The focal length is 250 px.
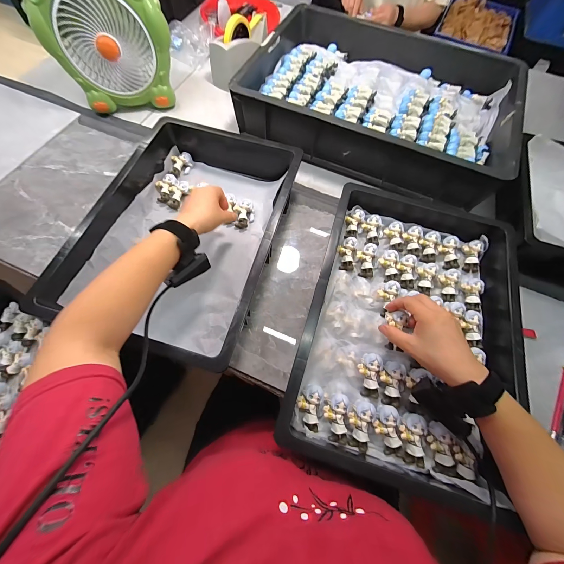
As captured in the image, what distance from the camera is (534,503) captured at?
252 millimetres

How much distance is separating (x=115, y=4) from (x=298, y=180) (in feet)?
1.601

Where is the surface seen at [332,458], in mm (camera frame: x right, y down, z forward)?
(59, 208, 300)

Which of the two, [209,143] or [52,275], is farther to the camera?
[209,143]

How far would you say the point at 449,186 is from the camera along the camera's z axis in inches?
20.50

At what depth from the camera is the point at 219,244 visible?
48.8 cm

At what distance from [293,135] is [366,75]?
0.915 ft

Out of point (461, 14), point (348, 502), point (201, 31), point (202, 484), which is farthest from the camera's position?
point (461, 14)

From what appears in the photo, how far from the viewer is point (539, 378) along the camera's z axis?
403 mm

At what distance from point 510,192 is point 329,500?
617 millimetres

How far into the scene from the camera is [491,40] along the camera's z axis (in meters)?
1.246

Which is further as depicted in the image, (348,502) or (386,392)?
(386,392)

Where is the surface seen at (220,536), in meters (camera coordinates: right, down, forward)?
(-0.048, 0.199, 0.199)

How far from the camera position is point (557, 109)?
63.9cm

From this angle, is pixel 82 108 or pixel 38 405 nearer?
pixel 38 405

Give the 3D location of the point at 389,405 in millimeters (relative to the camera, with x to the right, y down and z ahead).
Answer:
(154, 177, 365)

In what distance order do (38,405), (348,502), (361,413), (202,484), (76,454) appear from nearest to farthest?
(76,454) → (38,405) → (202,484) → (348,502) → (361,413)

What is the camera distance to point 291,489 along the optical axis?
0.852 ft

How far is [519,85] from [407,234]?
0.427 meters

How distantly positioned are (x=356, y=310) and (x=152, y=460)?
0.493m

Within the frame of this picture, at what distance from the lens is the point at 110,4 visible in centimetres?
49.7

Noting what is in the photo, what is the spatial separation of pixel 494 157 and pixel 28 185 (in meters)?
0.983

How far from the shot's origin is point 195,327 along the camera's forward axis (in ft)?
1.432
